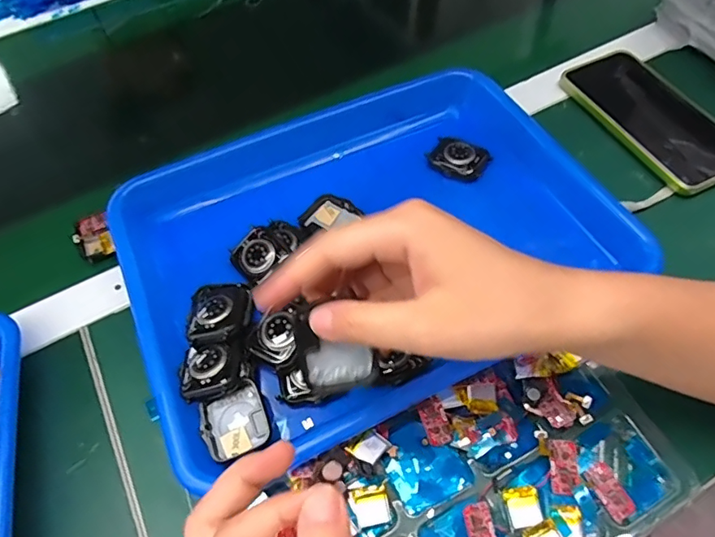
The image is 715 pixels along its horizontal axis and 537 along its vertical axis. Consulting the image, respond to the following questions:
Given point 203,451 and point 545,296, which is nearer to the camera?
point 545,296

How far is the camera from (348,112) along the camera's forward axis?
1.454ft

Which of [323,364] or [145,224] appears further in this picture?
[145,224]

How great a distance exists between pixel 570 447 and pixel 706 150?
1.155 feet

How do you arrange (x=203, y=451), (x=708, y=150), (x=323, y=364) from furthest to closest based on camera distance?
(x=708, y=150) > (x=203, y=451) > (x=323, y=364)

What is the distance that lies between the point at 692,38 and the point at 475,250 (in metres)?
0.416

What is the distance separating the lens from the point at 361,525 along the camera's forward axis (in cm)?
28.0

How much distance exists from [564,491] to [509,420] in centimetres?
4.7

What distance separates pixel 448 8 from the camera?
174.7 centimetres

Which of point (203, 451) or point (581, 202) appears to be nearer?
point (203, 451)

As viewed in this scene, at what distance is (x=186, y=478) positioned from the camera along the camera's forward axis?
26.8cm

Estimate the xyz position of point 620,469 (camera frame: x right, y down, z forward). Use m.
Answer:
(0.154, 0.118, 0.294)

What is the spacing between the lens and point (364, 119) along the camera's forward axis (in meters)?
0.447

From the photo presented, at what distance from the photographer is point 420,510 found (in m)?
0.279

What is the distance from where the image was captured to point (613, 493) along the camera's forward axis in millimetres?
282

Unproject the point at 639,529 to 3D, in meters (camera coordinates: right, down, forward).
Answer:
(0.150, 0.139, 0.267)

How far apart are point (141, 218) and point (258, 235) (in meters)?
0.099

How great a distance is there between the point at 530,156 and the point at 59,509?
0.403 meters

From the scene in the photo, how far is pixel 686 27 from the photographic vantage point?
0.470 metres

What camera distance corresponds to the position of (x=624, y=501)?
0.280m

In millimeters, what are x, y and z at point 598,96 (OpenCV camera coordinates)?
(276, -197, 573)

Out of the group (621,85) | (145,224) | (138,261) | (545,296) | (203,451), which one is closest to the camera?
(545,296)

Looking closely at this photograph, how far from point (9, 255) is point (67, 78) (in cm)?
80.4
